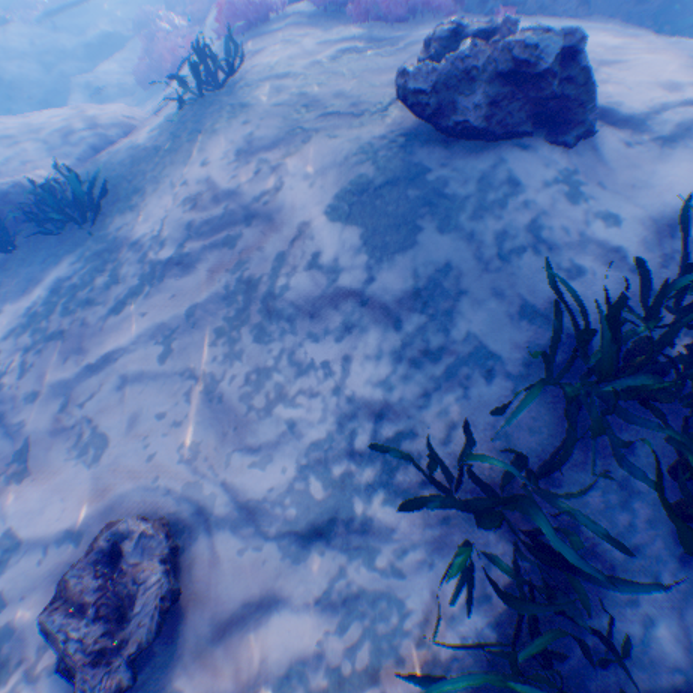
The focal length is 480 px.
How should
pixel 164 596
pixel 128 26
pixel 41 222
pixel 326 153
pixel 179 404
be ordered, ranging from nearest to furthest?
pixel 164 596
pixel 179 404
pixel 326 153
pixel 41 222
pixel 128 26

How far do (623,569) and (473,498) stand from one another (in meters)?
1.19

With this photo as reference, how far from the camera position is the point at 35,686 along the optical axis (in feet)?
13.3

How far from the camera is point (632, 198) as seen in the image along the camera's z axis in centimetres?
470

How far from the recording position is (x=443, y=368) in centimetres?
438

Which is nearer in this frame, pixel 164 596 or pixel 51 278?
pixel 164 596

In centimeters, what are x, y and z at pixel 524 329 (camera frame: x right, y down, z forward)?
(162, -18, 439)

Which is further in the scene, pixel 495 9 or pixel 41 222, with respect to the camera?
pixel 495 9

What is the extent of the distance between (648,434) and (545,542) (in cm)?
127

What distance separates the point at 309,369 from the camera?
4612 mm

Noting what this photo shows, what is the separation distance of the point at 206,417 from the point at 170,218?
2732 millimetres

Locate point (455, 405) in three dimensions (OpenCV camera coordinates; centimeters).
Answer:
(95, 49, 428)

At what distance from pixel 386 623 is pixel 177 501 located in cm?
204

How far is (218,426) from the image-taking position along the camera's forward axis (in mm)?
4649

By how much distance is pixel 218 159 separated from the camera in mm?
6042

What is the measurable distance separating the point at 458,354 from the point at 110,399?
3.60 metres

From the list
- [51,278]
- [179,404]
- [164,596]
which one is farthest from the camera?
[51,278]

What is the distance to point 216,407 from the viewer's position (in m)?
4.72

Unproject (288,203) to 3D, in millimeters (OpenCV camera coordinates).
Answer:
(-643, -1617, 5215)

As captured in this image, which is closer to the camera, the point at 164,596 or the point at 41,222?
the point at 164,596

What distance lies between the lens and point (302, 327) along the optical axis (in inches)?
186

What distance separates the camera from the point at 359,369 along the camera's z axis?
449cm

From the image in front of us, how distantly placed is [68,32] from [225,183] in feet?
60.7
